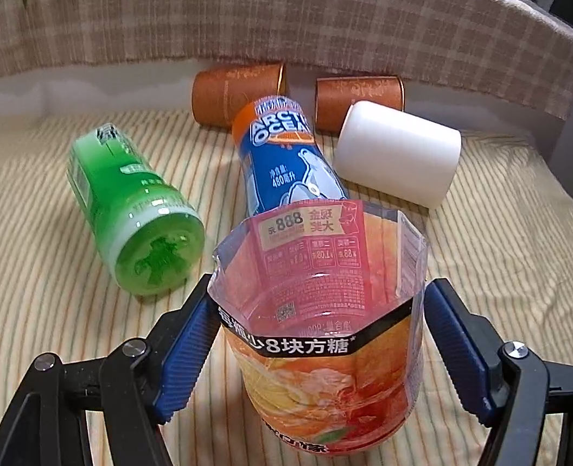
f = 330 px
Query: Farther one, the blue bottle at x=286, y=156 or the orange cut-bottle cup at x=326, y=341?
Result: blue bottle
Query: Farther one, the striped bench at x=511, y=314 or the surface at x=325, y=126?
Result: surface at x=325, y=126
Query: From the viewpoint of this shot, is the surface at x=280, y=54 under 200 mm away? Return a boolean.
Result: False
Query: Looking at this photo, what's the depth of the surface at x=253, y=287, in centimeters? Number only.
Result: 11
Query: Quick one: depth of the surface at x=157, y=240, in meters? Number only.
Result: 0.18
